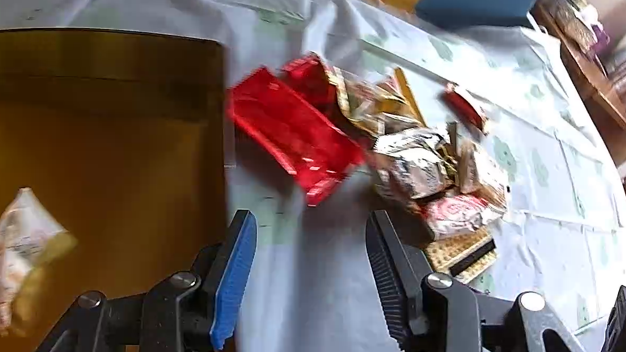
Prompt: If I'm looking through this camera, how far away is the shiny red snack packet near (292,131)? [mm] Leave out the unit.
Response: 242

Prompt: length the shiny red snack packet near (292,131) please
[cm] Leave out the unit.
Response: 11.4

